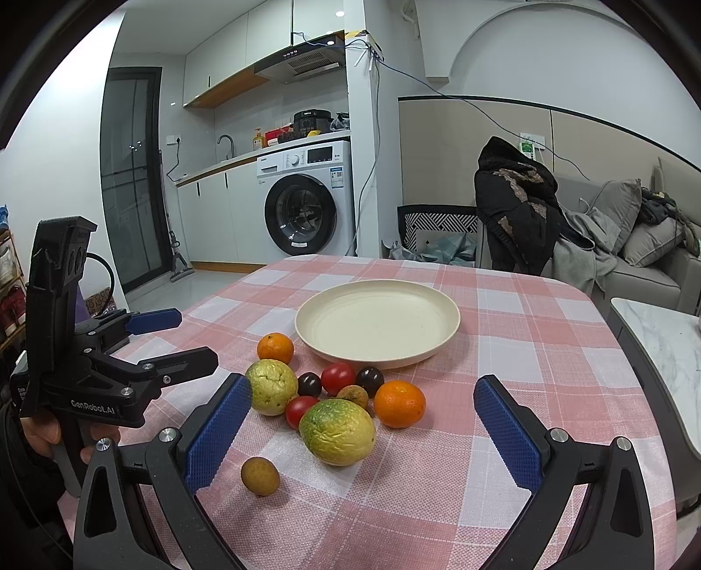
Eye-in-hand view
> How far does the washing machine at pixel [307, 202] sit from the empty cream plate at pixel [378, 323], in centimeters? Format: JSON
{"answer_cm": 140.7}
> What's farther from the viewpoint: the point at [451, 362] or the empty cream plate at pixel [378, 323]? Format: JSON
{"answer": "empty cream plate at pixel [378, 323]"}
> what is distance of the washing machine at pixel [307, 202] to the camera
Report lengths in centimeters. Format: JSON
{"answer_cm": 153.4}
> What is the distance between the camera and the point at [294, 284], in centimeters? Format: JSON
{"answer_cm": 48.5}
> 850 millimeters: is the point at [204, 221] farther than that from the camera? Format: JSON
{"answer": true}
